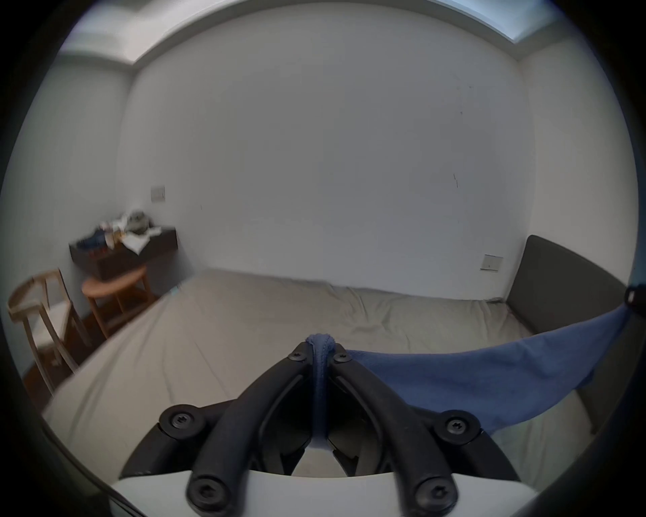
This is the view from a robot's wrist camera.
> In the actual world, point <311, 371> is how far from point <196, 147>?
Around 49.6 inches.
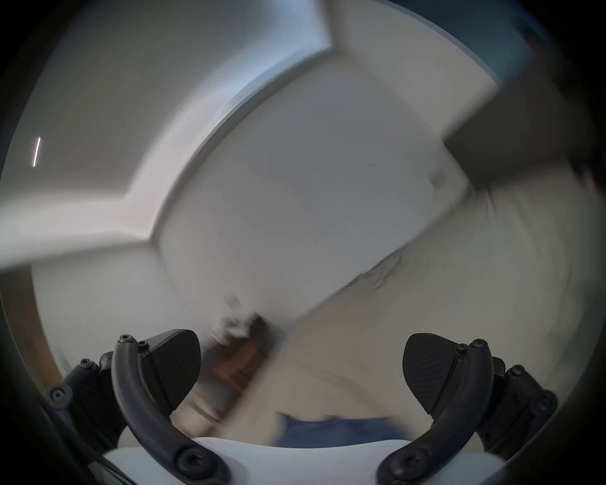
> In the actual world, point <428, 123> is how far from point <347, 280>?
Around 58.6 inches.
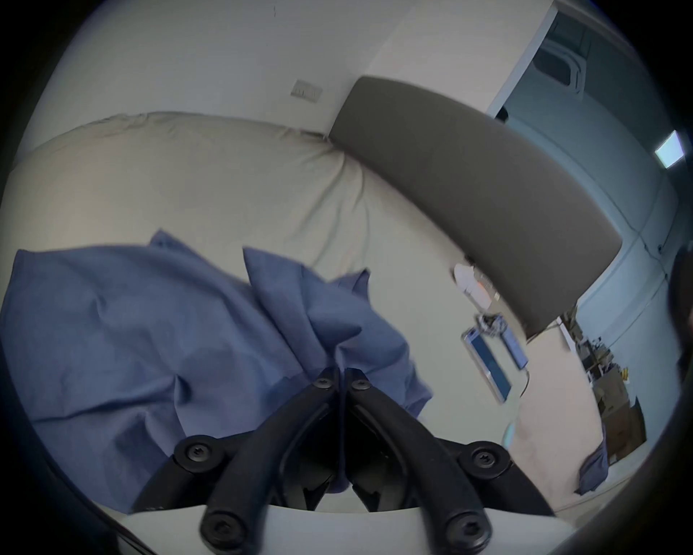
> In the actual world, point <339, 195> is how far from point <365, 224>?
Around 4.5 inches.
